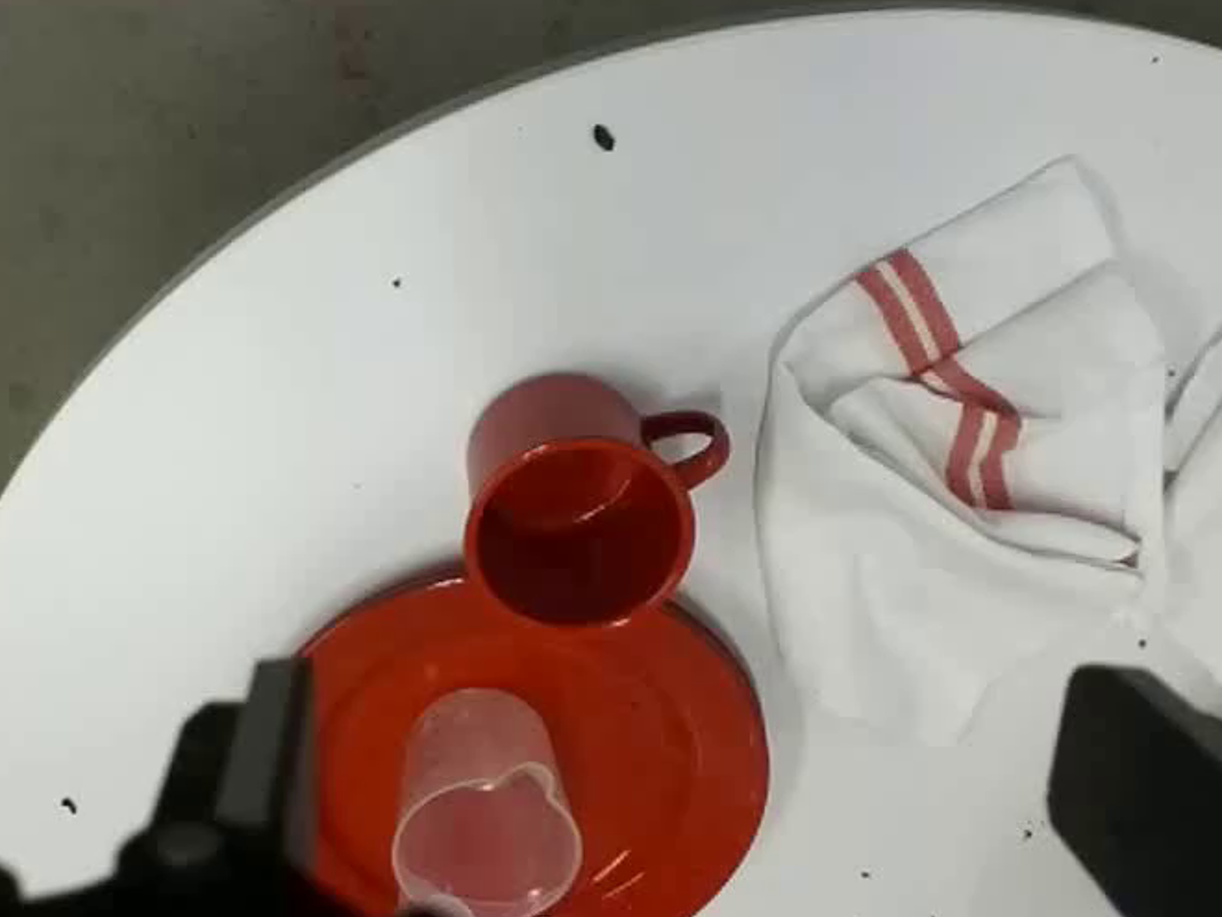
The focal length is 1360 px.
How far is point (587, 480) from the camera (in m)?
0.610
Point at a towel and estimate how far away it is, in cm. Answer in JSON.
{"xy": [963, 417], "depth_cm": 57.5}
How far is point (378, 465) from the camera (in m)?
0.614
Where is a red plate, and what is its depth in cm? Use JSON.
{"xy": [641, 690], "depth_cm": 66.0}
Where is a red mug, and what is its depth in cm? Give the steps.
Location: (584, 514)
Edges: (544, 624), (615, 392)
Size in pixels = sqrt((615 - 544)**2 + (624 - 392)**2) = 243 px
Actual size ~ 10.3 cm
Distance from the camera = focal length * actual size / size in pixels = 1360 * 10.3 / 243 = 57.6 cm
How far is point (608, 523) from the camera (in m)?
0.614
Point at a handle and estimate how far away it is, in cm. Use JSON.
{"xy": [684, 421], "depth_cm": 59.3}
